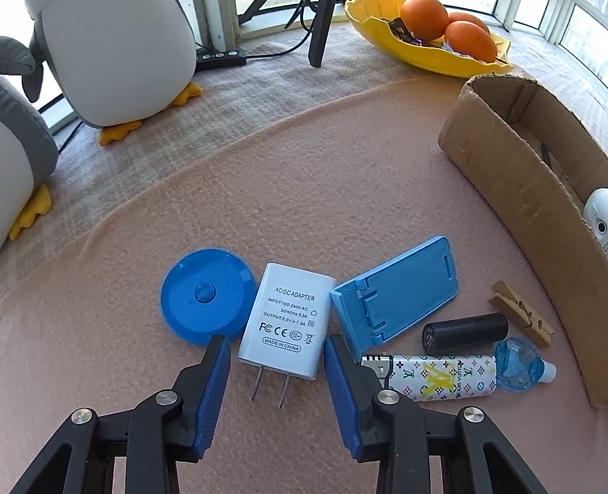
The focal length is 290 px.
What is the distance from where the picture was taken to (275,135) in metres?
0.203

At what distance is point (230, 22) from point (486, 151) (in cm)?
27.7

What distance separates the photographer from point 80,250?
154 mm

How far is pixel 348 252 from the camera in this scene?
16.1 centimetres

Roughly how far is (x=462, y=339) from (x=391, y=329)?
0.040 m

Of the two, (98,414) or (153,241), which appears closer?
(98,414)

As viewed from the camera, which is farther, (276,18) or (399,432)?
(276,18)

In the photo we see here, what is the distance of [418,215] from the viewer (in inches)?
6.89

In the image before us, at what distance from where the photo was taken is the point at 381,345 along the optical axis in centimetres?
13.7

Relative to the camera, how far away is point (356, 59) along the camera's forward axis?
275 mm

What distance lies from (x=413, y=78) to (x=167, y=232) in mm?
283

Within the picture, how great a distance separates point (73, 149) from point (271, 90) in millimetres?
197

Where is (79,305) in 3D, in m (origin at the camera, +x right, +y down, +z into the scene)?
(-0.136, 0.034, 0.137)

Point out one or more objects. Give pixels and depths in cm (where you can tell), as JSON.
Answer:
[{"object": "blue phone stand", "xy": [396, 298], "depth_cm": 13.5}, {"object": "patterned tube", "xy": [440, 375], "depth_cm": 12.1}, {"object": "white AC adapter", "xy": [283, 321], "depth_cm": 12.0}, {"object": "black cylinder", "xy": [463, 330], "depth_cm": 12.9}, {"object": "black tripod", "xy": [326, 8]}, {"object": "blue round disc", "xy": [207, 295], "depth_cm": 13.3}]

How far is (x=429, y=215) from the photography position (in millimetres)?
176

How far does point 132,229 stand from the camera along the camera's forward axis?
0.163m

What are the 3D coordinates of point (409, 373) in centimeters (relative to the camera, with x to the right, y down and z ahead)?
(5.1, 5.8, 12.2)

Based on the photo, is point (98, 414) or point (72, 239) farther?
point (72, 239)
